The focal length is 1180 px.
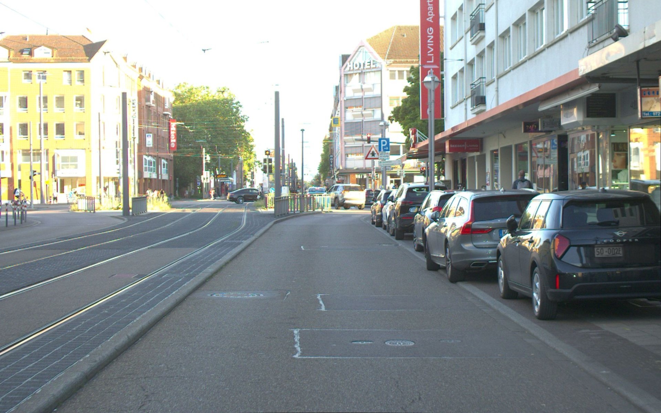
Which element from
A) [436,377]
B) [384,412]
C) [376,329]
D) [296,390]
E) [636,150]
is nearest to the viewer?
[384,412]

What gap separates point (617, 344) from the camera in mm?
11349

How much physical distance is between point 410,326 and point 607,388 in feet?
13.6

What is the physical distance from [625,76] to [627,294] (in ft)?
28.2

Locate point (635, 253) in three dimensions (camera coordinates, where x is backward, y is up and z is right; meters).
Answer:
(-12.87, -0.55, 3.35)

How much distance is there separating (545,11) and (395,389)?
1120 inches

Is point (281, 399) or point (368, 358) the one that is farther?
point (368, 358)

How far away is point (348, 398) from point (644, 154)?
56.8 feet

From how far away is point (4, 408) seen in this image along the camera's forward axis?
7761mm

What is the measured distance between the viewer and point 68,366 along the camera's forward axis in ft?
30.9

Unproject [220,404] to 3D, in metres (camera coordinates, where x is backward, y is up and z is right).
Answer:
(-8.44, -1.44, -0.77)

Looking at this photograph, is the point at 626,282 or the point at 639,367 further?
the point at 626,282

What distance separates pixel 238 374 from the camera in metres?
9.72

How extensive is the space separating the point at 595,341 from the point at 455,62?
48.8 metres

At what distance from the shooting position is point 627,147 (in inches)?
1067

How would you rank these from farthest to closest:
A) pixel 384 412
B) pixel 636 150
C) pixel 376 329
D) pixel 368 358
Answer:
pixel 636 150
pixel 376 329
pixel 368 358
pixel 384 412

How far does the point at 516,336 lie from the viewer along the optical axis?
487 inches

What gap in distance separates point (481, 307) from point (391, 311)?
4.34ft

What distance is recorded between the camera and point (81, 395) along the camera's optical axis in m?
8.55

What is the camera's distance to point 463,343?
38.3 ft

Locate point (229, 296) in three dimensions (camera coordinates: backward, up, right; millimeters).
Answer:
(-16710, -1331, -1404)

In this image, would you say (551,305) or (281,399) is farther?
(551,305)

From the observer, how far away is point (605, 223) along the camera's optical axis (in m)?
13.0
